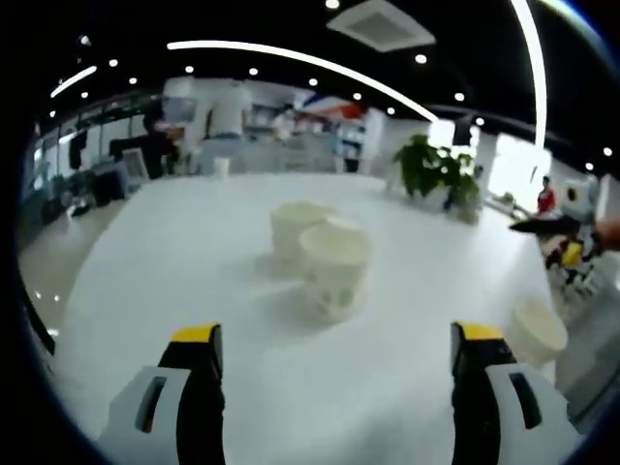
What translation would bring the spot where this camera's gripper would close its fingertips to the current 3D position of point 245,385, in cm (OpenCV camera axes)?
(-6.6, 6.9, 0.1)

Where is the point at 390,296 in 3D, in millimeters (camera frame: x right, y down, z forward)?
(82, 79, 261)

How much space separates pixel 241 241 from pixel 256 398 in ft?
0.863

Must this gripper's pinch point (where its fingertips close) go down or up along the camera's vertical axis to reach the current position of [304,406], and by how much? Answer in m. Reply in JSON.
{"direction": "down", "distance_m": 0.080}

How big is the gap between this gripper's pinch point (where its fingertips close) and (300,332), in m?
0.084

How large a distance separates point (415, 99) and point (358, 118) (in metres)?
1.804

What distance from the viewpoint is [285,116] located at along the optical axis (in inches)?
134.46

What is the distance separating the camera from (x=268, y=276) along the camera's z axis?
262mm

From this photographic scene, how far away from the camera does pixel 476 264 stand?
0.382m

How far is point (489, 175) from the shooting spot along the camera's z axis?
149.39 inches

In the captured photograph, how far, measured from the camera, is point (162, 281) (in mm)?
201

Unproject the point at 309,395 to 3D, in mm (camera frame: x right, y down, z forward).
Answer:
(-16, 126, 129)

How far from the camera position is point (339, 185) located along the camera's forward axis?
0.893 m

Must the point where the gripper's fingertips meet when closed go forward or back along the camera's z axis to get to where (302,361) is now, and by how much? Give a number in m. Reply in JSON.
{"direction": "forward", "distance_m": 0.035}

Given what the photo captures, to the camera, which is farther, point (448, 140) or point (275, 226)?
point (448, 140)

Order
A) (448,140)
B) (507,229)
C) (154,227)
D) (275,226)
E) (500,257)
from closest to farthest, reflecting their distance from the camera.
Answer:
(275,226), (154,227), (500,257), (507,229), (448,140)

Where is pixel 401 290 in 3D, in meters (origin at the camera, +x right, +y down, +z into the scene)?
(0.103, 0.075, 0.277)

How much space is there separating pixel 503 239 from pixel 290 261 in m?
0.838

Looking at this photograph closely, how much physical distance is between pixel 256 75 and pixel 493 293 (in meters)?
5.465

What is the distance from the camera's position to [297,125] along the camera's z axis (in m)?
4.608

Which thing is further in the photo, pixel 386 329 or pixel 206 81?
pixel 206 81

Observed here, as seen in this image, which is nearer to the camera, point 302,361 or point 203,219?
point 302,361

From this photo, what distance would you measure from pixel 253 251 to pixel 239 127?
6.984 ft

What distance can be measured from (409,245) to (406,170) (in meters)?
0.476

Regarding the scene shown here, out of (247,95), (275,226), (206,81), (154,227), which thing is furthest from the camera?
(206,81)

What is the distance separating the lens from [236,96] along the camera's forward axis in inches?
64.39

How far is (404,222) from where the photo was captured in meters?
0.564
